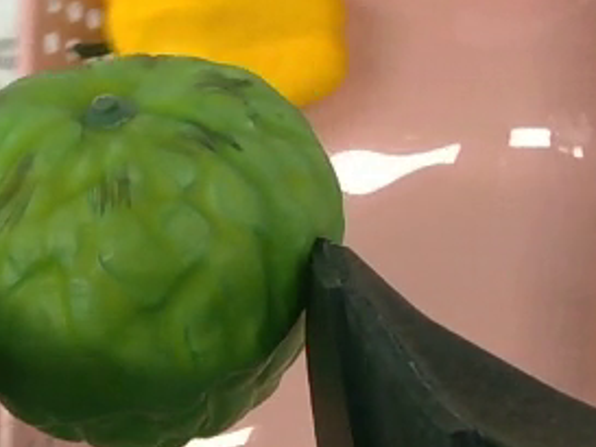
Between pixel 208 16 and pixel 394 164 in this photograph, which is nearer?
pixel 208 16

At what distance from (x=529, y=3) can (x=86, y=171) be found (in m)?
0.251

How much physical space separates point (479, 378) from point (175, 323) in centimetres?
5.0

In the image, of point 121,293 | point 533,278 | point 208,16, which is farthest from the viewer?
point 533,278

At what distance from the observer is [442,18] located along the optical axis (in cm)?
34.1

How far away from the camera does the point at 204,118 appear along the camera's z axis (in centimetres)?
13.6

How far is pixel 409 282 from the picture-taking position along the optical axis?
1.144ft

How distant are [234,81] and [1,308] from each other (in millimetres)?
55

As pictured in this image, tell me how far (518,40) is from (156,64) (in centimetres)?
22.2

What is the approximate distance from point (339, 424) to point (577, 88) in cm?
25.0

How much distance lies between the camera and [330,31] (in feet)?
1.018

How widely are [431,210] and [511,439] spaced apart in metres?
0.279

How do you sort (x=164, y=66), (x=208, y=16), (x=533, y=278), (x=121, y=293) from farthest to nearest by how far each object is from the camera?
(x=533, y=278)
(x=208, y=16)
(x=164, y=66)
(x=121, y=293)

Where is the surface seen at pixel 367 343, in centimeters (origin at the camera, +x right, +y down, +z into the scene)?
(0.8, 1.4, 10.1)

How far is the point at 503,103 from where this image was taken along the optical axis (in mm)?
338

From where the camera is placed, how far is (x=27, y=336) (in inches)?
4.88

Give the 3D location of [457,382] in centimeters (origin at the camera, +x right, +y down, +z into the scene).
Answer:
(1.6, 1.6, 8.9)

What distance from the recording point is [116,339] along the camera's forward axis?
0.405 ft

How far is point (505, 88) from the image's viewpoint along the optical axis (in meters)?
0.338

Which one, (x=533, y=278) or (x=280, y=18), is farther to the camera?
(x=533, y=278)

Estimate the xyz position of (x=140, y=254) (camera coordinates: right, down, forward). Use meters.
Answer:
(-0.023, 0.004, 0.124)

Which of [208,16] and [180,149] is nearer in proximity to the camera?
[180,149]

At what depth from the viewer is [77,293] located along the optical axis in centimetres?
12.2
